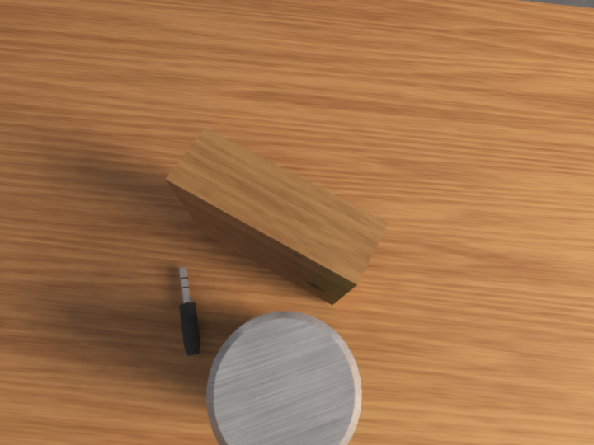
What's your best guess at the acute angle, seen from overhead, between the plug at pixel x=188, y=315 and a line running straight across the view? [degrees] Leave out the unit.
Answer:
77
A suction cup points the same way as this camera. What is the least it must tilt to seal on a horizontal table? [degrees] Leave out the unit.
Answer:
19
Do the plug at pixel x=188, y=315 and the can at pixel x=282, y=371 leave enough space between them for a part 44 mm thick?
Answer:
No.
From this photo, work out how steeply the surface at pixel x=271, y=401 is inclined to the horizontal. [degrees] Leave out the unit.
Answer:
0
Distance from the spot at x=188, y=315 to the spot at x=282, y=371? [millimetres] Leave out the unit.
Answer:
125
